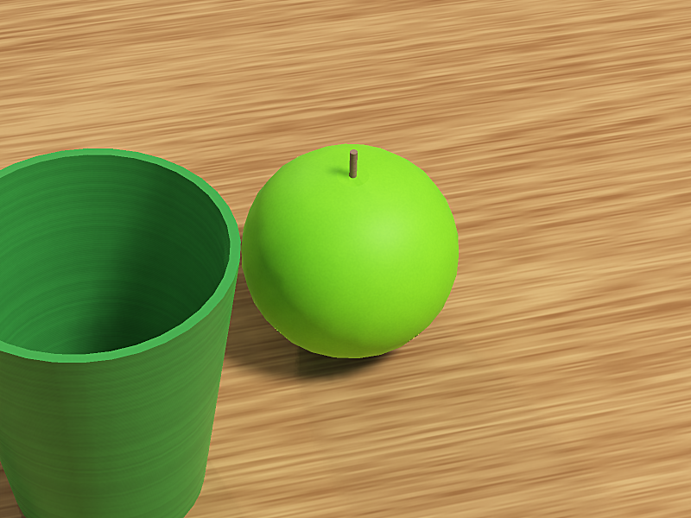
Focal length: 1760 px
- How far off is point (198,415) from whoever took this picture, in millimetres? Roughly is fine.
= 517
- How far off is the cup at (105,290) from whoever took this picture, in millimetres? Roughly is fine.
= 558
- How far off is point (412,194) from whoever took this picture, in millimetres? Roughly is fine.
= 573
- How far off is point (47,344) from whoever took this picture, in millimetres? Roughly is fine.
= 562
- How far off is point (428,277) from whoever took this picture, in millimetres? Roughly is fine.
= 571
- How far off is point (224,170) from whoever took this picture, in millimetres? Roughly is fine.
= 675
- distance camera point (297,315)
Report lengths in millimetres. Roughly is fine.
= 571
